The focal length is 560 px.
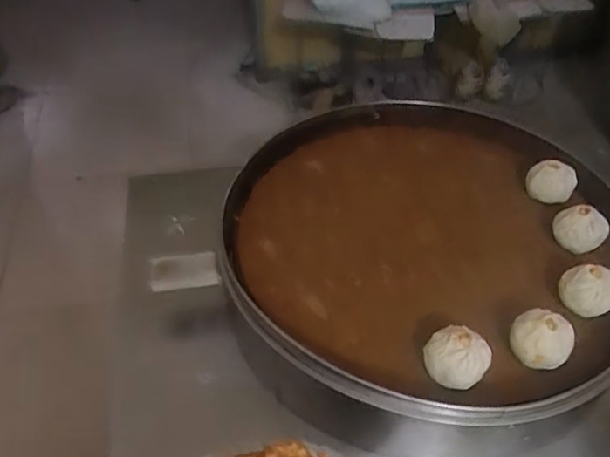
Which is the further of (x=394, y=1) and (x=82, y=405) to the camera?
(x=394, y=1)

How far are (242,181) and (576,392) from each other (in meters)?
0.441

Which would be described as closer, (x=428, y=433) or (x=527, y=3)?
(x=428, y=433)

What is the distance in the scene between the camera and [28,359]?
165.8 cm

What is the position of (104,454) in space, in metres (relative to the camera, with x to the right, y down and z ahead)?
(-0.534, 0.603, 1.504)

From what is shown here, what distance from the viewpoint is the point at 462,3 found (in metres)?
2.220

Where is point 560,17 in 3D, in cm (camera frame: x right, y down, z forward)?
(101.4, -83.9, 222.1)

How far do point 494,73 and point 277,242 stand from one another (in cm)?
215.0

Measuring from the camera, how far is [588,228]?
0.665m

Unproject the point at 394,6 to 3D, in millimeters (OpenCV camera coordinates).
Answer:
(341, -842, 2131)

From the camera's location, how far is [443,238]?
0.684 meters

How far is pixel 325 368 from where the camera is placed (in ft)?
1.777

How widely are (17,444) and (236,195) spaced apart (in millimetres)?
1293

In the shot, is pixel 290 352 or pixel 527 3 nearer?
pixel 290 352

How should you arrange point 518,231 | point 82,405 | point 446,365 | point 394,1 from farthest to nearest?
point 394,1, point 82,405, point 518,231, point 446,365

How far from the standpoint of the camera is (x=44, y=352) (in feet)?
5.449

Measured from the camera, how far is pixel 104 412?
1.546 meters

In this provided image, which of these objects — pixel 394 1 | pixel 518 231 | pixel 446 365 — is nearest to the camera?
pixel 446 365

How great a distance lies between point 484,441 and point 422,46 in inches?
84.06

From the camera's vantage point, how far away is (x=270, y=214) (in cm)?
65.8

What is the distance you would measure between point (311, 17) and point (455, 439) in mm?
1799

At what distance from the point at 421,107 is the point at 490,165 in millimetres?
189

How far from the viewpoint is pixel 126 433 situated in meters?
1.511
